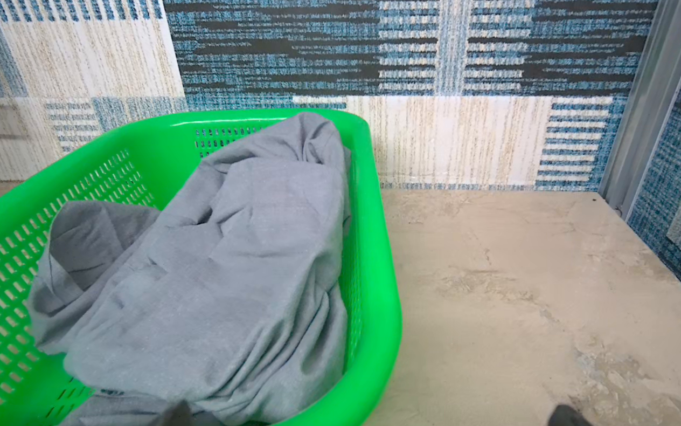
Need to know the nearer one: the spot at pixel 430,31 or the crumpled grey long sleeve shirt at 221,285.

The crumpled grey long sleeve shirt at 221,285

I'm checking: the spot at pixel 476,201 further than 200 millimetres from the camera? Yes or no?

Yes

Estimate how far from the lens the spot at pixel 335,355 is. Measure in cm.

21.5 centimetres

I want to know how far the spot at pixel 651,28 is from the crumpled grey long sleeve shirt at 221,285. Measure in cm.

49.9 centimetres

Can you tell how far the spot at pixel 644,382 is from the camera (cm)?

22.3 centimetres

